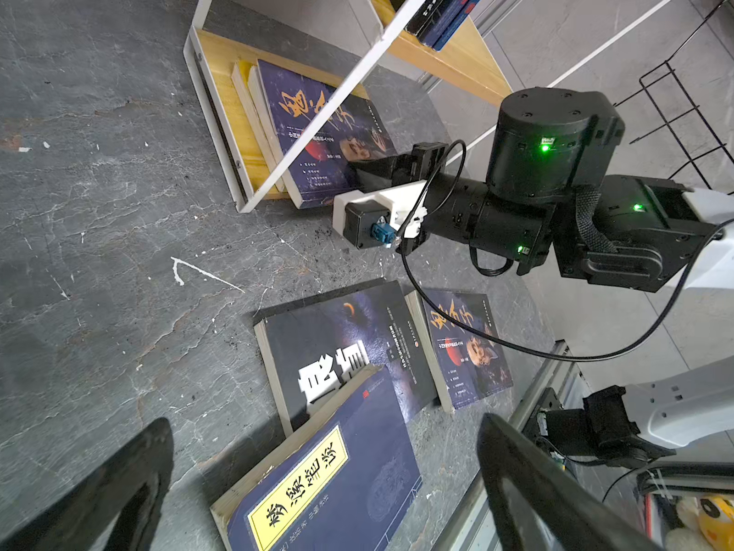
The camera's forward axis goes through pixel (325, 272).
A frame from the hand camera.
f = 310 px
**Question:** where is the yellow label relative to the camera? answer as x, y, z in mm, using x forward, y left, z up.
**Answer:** (217, 35, -163)

